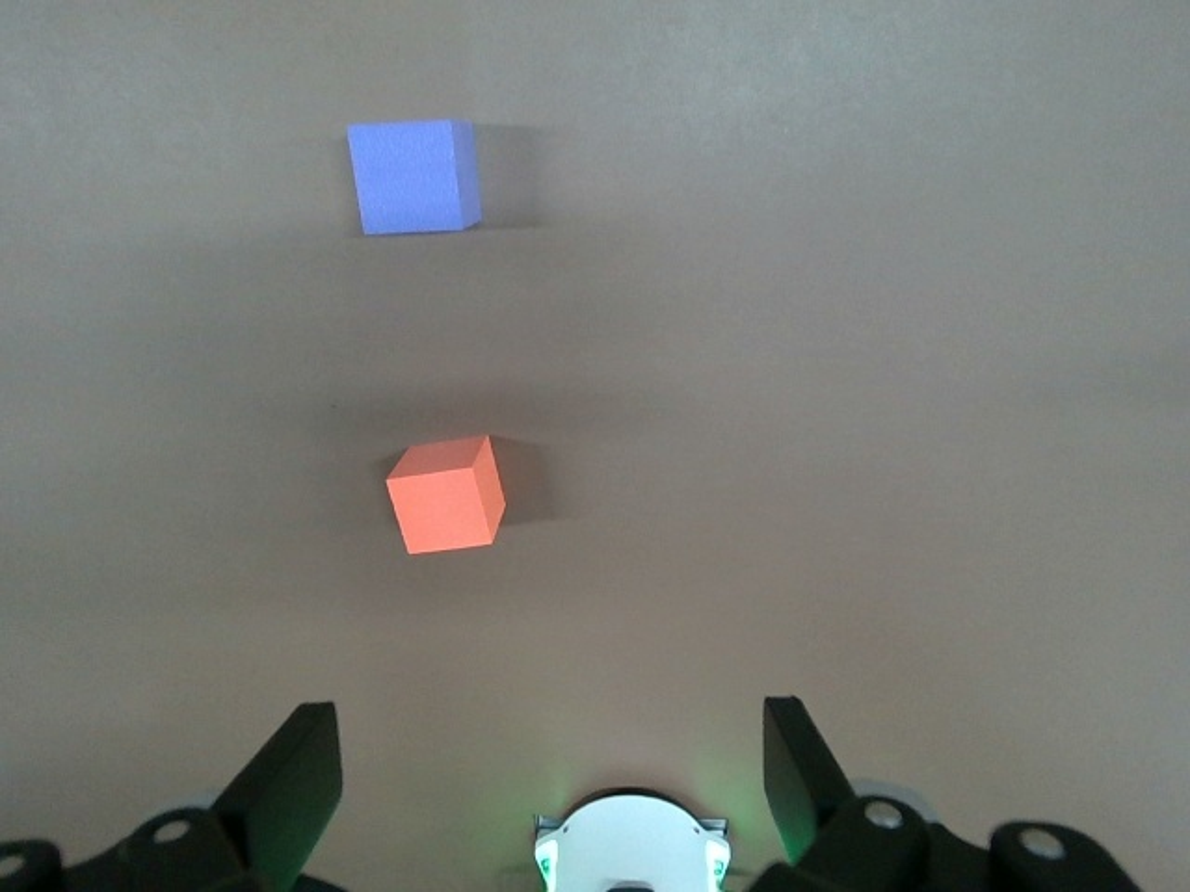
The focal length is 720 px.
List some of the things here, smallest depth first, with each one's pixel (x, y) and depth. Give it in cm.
1. blue cube: [413, 175]; 40.8 cm
2. orange cube: [449, 495]; 49.1 cm

